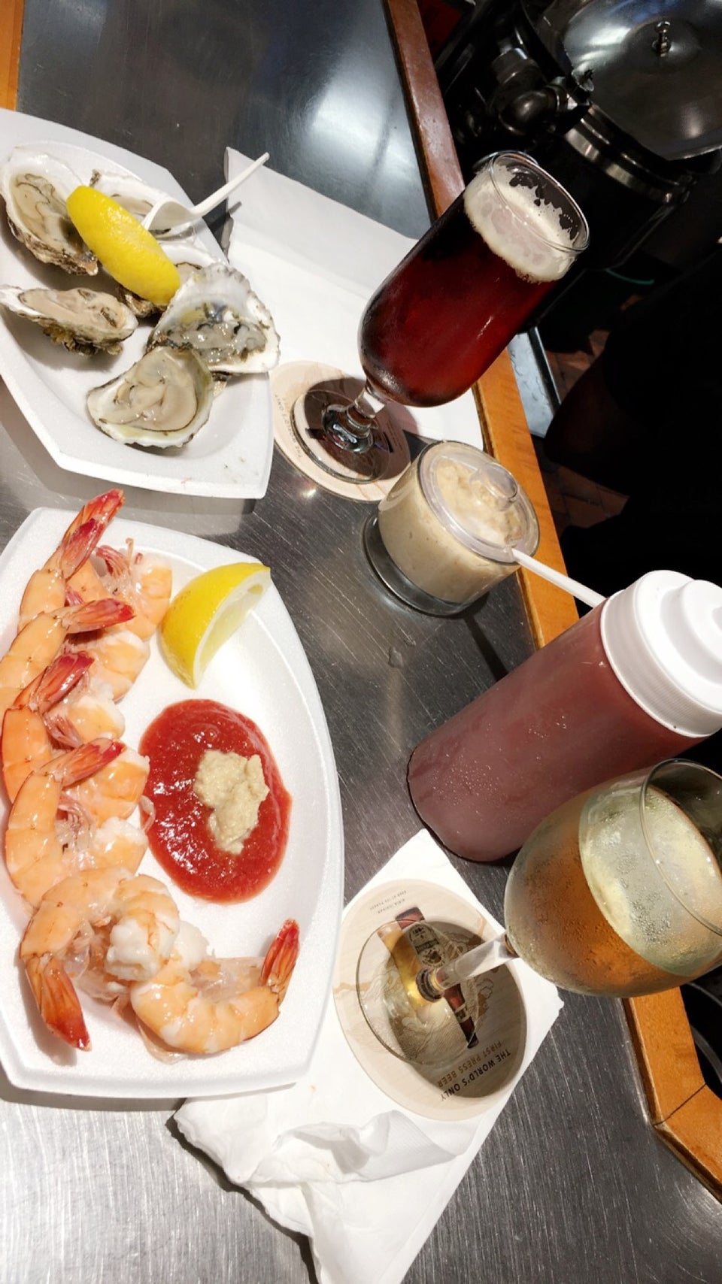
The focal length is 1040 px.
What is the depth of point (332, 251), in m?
0.630
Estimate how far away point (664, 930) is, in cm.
33.7
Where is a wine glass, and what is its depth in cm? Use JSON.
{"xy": [449, 308], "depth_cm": 48.3}
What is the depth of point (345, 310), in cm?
61.6
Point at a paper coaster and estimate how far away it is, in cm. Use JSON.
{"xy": [491, 1028], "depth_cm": 43.0}
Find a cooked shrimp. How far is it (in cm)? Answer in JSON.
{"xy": [95, 943], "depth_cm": 33.2}
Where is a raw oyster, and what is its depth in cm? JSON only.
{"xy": [219, 322], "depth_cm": 49.3}
